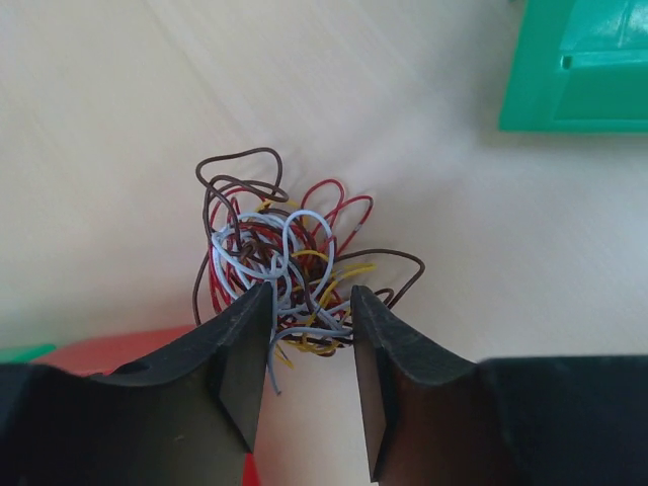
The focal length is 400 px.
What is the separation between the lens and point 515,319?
0.163 metres

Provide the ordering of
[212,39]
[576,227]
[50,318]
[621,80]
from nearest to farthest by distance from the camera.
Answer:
[621,80] < [576,227] < [212,39] < [50,318]

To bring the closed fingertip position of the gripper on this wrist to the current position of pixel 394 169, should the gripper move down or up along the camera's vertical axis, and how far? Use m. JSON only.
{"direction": "up", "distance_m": 0.049}

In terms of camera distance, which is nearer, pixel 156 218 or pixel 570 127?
pixel 570 127

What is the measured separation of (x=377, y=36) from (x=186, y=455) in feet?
0.519

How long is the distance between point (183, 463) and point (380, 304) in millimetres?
69

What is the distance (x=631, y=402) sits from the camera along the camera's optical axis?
32mm

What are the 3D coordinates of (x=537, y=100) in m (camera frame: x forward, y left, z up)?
(0.113, -0.061, 0.043)

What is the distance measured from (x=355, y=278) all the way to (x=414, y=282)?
0.085ft

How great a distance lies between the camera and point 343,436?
195mm

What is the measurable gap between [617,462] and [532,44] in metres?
0.102

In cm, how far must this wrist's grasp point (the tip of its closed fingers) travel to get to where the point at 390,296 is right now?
4.3

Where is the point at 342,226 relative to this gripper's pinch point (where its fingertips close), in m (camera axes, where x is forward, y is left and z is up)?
(0.027, -0.013, 0.026)

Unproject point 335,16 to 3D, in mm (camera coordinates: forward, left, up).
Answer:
(162, -4, 96)

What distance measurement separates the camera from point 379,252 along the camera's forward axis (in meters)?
0.173

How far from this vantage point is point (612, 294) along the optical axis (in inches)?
5.94

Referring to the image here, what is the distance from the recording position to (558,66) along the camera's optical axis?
0.104 meters

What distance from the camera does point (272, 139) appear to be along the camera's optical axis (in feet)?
0.587

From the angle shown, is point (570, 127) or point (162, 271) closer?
point (570, 127)

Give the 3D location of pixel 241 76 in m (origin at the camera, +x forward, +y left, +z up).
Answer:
(0.178, 0.039, 0.078)

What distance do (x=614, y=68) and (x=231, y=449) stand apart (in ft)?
0.439

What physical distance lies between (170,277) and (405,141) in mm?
137

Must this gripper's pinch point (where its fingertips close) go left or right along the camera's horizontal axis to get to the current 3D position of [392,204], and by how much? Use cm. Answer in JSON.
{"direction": "right", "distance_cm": 3.4}

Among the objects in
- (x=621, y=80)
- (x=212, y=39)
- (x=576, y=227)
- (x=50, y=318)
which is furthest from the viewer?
(x=50, y=318)

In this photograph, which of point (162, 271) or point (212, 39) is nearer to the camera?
point (212, 39)

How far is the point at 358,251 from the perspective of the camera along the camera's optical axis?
0.573 feet

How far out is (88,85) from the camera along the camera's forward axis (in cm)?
20.2
